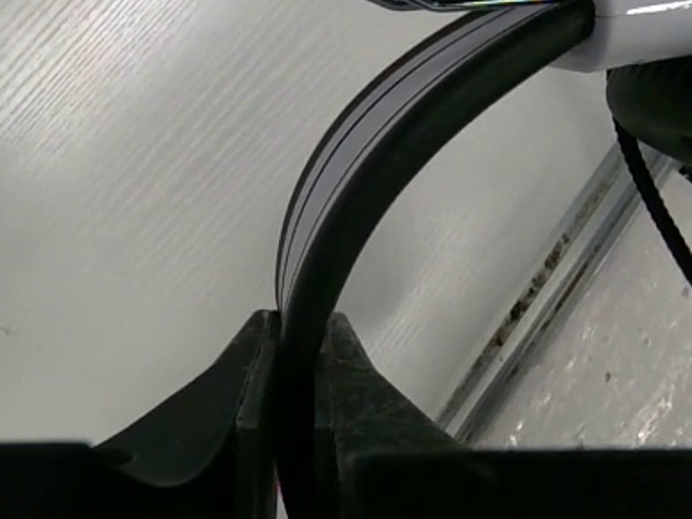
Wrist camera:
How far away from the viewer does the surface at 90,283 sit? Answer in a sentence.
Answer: From the lens, the surface at 90,283 is about 31.7 cm away.
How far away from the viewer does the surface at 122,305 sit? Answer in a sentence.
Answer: From the lens, the surface at 122,305 is about 32.1 cm away.
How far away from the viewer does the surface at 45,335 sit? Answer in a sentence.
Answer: From the lens, the surface at 45,335 is about 31.0 cm away.
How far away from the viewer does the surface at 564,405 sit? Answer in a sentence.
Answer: From the lens, the surface at 564,405 is about 38.3 cm away.
